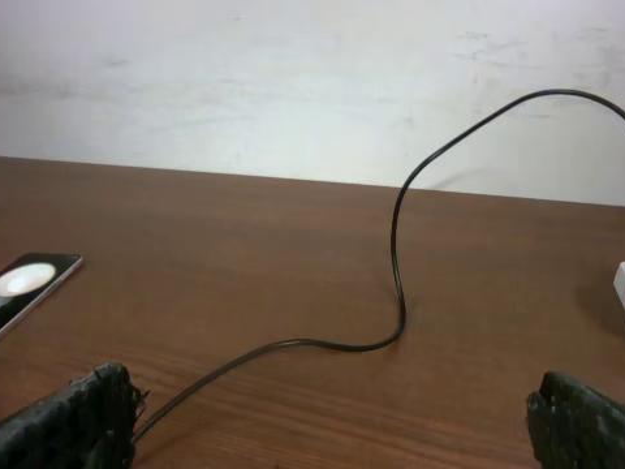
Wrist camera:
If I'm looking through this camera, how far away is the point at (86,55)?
67.4cm
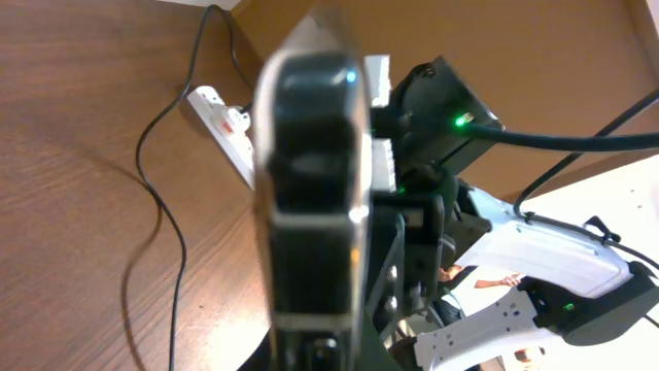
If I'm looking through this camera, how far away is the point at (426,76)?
21.6cm
